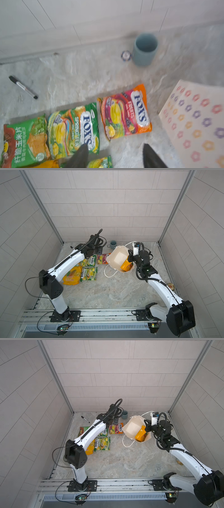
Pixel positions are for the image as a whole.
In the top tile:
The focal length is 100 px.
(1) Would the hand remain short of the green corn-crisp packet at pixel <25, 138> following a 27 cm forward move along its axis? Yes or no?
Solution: No
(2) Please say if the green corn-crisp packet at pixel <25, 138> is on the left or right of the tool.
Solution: Going by the photo, left.
